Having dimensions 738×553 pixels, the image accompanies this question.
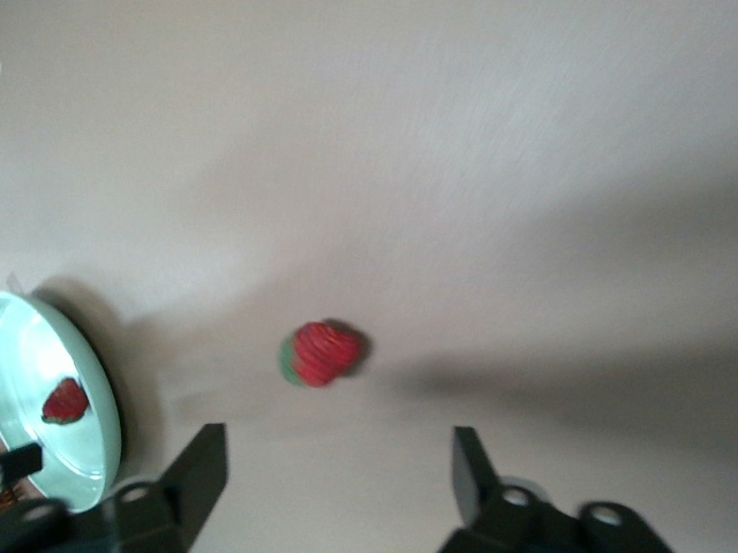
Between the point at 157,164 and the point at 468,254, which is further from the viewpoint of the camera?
the point at 157,164

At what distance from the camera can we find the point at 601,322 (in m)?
0.173

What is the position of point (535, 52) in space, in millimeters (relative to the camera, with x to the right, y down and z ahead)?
(61, -85, 166)

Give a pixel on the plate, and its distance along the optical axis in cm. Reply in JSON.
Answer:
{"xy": [82, 451], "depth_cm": 41.3}

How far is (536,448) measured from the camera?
19.7cm

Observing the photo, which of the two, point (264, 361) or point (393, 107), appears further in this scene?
point (264, 361)

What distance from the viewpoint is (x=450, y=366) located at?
211 millimetres

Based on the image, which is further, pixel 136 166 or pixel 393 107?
pixel 136 166

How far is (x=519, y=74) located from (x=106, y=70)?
27.5 centimetres

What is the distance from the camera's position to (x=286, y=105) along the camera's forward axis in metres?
0.228

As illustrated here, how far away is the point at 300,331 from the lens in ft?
0.810

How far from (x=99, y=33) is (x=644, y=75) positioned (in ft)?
1.057

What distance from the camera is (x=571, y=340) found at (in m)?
0.180

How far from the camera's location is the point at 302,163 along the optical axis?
0.757ft

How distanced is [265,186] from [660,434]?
0.217 metres

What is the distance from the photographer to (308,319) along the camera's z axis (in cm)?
25.1

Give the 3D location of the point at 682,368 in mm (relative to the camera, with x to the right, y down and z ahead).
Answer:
(114, 33, 162)

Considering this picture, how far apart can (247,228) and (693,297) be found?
217mm
